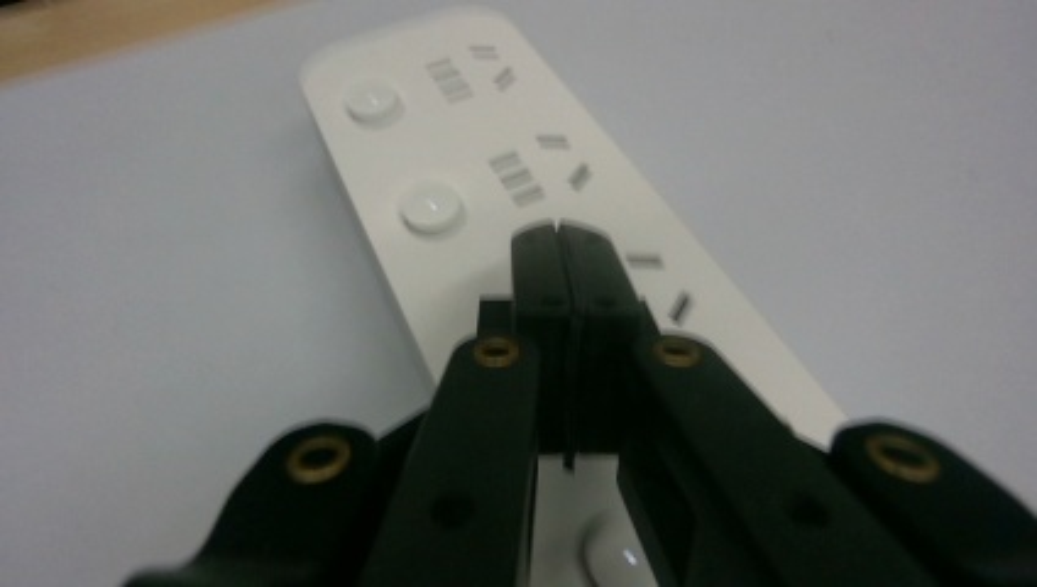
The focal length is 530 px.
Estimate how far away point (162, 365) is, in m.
0.142
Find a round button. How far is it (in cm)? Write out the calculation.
Location: (429, 206)
Opposite edges: (402, 209), (463, 209)
Size in pixels = 463 - 402 = 61 px
Physical size ≈ 1.5 cm
Depth = focal length × physical size / size in pixels = 530 × 1.5 / 61 = 13.0 cm
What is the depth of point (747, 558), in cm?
5.0
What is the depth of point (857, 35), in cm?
21.2
